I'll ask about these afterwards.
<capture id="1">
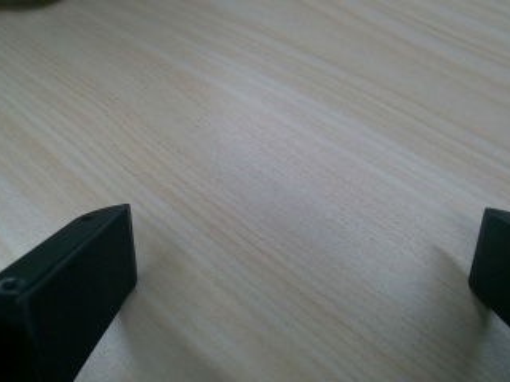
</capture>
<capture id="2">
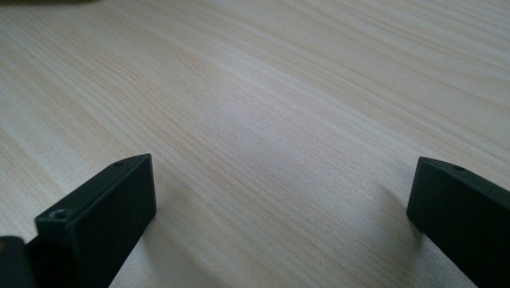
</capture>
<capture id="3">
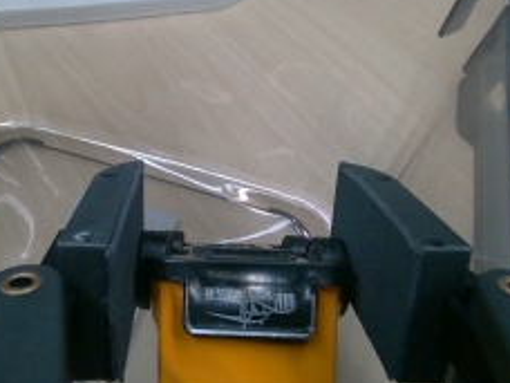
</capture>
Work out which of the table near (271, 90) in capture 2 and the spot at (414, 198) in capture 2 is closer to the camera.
the spot at (414, 198) in capture 2

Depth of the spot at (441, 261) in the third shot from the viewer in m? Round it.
0.07 m

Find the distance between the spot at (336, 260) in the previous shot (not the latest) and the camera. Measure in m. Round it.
0.09 m

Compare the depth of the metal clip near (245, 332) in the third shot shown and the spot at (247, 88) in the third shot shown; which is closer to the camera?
the metal clip near (245, 332) in the third shot shown

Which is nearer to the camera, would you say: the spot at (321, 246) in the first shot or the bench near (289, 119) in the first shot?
the spot at (321, 246) in the first shot

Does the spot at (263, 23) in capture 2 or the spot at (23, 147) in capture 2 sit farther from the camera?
the spot at (263, 23) in capture 2

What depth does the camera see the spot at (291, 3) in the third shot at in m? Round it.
0.34 m

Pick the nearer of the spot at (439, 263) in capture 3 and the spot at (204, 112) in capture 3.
the spot at (439, 263) in capture 3

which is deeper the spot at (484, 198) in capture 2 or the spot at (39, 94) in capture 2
the spot at (39, 94) in capture 2

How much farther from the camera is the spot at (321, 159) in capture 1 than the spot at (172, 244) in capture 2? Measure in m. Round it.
0.02 m

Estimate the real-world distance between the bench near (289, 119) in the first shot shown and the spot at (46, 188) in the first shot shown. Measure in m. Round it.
0.08 m

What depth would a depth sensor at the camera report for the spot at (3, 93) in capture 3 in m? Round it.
0.27 m

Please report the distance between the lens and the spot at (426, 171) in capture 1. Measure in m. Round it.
0.11 m

